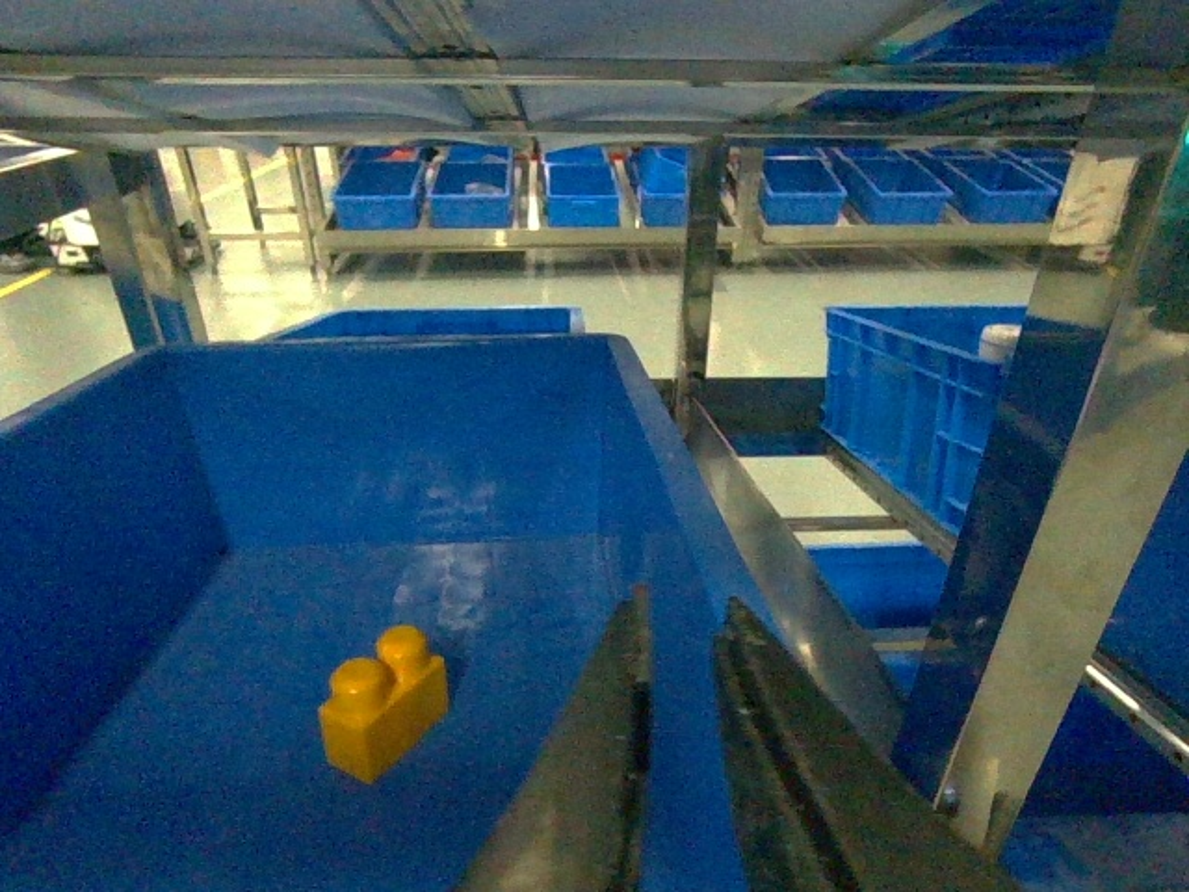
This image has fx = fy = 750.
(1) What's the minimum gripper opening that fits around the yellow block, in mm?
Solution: 71 mm
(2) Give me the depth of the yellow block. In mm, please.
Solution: 377 mm
